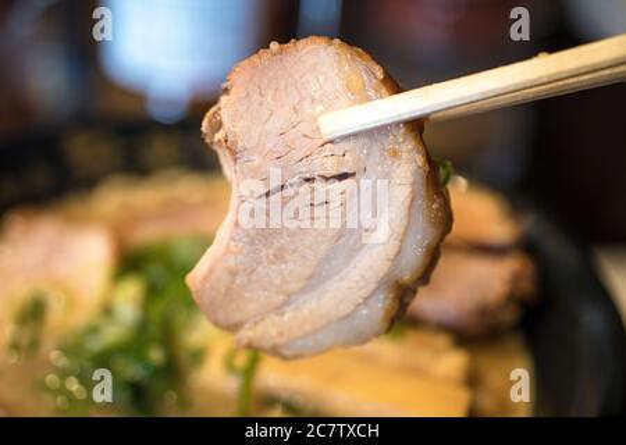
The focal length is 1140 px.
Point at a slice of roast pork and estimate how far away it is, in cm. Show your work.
Pixel: (316, 252)
Edge pixels: (313, 38), (316, 352)
Span in pixels = √((316 − 313)² + (352 − 38)²) = 314 px
Real span ≈ 7.0 cm
Distance = focal length × real span / span in pixels = 1140 × 7.0 / 314 = 25.4 cm
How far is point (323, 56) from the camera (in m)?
0.251
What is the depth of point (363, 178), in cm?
25.1
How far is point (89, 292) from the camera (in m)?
0.367
